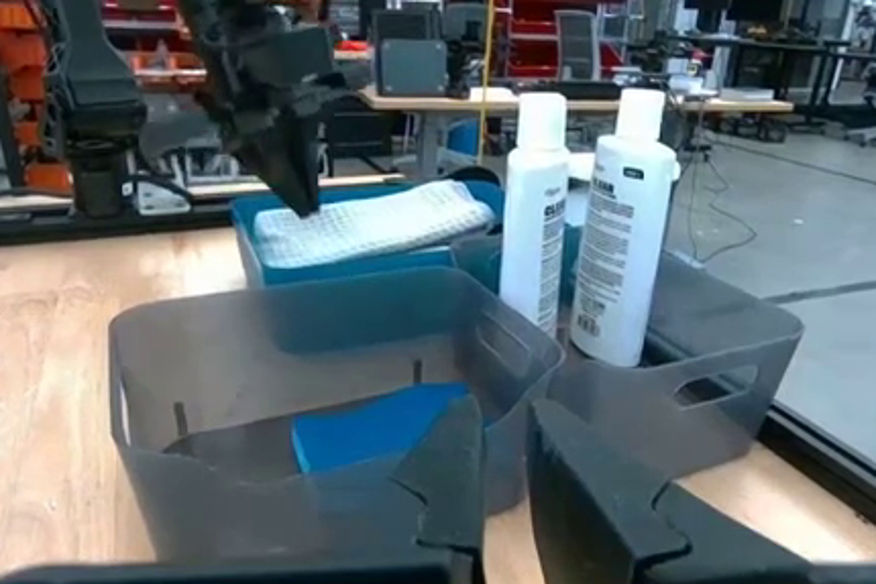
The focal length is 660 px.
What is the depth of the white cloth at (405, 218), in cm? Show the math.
Real size ≈ 18.4 cm
Edge pixels: (260, 244), (484, 204)
Size in the image = √((484 - 260)² + (244 - 204)²) = 228 px
Depth = focal length × real size / size in the image = 660 × 18.4 / 228 = 53.3 cm
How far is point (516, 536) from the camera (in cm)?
31.5
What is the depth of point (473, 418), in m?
0.096
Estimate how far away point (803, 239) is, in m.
3.572
